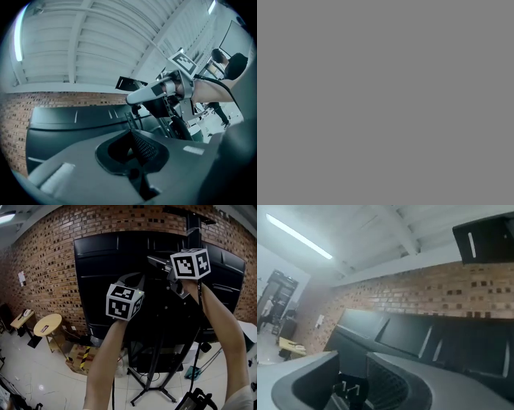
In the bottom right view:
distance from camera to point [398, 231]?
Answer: ~1.078 meters
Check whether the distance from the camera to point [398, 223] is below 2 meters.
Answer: yes
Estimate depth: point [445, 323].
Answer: ~0.241 meters
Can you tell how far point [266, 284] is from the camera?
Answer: ~1.705 meters
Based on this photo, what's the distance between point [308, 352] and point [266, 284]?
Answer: ~2.044 meters
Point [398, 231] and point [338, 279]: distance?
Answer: ~1.774 meters
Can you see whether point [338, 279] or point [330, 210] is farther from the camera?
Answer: point [338, 279]
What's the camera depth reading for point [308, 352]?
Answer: ~1.733 meters
